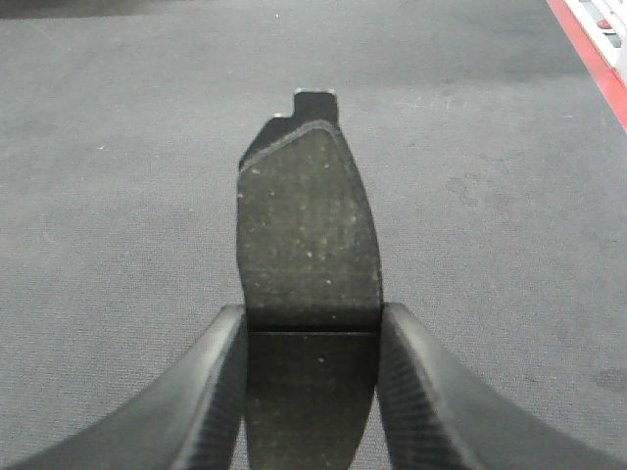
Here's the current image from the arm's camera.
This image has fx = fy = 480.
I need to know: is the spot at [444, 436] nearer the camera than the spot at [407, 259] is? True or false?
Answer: true
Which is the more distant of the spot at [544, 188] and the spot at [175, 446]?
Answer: The spot at [544, 188] is the more distant one.
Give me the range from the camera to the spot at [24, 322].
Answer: The spot at [24, 322] sits about 41.5 centimeters away.
